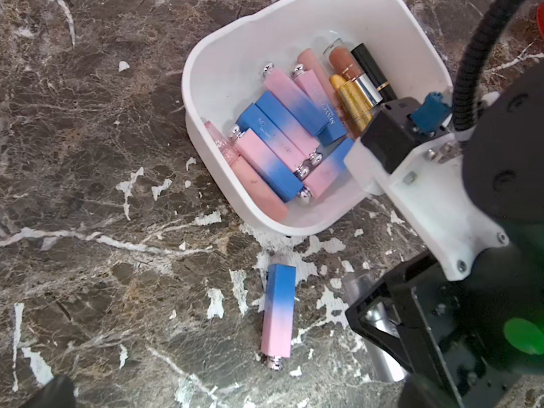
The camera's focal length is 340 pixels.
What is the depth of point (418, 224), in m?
0.177
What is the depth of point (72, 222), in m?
0.270
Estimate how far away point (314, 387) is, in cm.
29.7
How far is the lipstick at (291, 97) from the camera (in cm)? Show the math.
True size ≈ 8.0 cm
Edges: (263, 67), (321, 129)
Size in pixels = sqrt((321 - 263)^2 + (129 - 67)^2) = 85 px
Distance = focal length * true size / size in pixels = 340 * 8.0 / 85 = 32.0 cm
